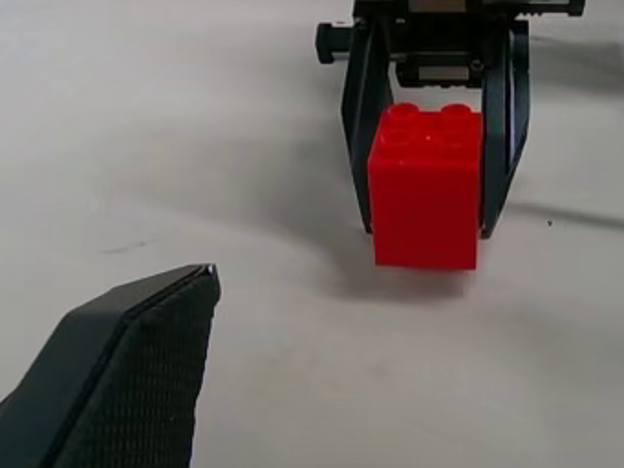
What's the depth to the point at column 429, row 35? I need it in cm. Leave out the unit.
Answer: 25.0
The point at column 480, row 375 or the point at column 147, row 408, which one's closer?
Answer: point at column 147, row 408
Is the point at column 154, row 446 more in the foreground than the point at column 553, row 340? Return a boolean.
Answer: true
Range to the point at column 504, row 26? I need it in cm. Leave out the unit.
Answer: 23.9
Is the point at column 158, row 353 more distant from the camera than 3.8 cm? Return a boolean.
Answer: true
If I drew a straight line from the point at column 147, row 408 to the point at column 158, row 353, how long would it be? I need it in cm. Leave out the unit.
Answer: 0.6
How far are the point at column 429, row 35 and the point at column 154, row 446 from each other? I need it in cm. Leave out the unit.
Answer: 20.3
